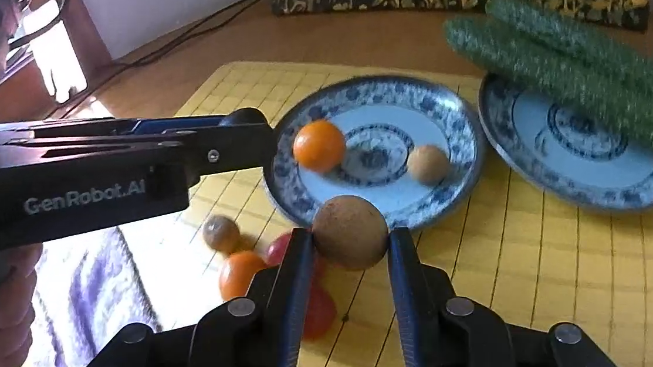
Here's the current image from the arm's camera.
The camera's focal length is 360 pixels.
Pushing the brown round fruit at pixel <350, 240> to the small tan fruit at pixel <426, 163> moves it, in depth from the camera, farther
Vertical direction of the brown round fruit at pixel <350, 240> from the small tan fruit at pixel <426, 163> in the frame: down
